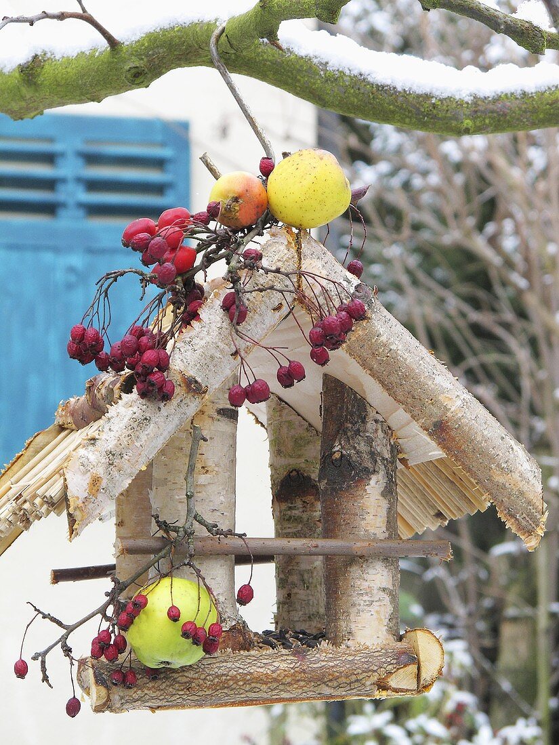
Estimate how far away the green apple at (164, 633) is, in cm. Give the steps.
Opposite edges: (132, 622), (218, 621)
Physical span ≈ 5.5 cm
Apparent span = √((218 - 132)² + (622 - 621)²) = 86 px
Focal length ≈ 3740 px
Distance from the camera = focal length · physical span / apparent span = 3740 · 5.5 / 86 = 239.2 cm
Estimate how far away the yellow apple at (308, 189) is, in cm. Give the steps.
Opposite edges: (266, 189), (350, 189)
Physical span ≈ 5.5 cm
Apparent span = 350 - 266 = 84 px
Distance from the camera = focal length · physical span / apparent span = 3740 · 5.5 / 84 = 244.9 cm
